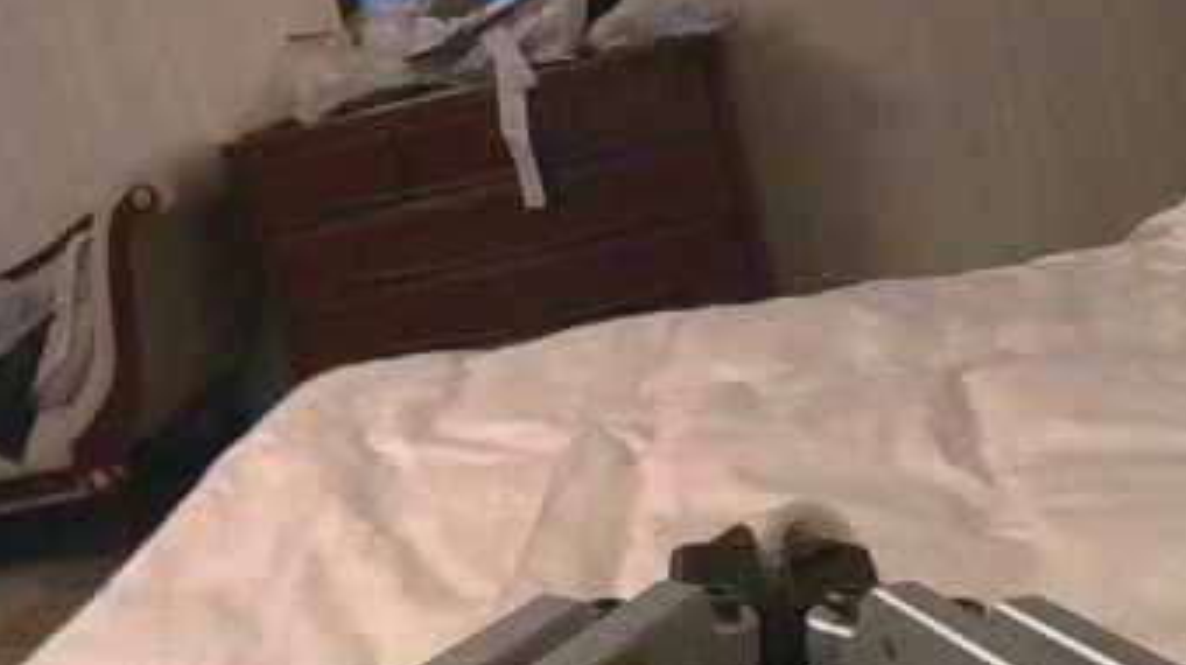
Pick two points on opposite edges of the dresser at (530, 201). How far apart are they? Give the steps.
True size ≈ 117.0 cm
Endpoints: (252, 253), (744, 162)
Apparent size = √((744 - 252)² + (253 - 162)²) = 500 px
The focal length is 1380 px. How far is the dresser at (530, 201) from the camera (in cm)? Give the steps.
Depth = focal length × true size / apparent size = 1380 × 117.0 / 500 = 322.9 cm
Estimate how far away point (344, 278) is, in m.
3.210
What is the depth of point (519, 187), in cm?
312.9
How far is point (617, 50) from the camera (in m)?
3.094
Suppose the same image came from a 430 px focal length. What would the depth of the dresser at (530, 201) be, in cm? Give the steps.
Depth = focal length × true size / apparent size = 430 × 117.0 / 500 = 100.6 cm
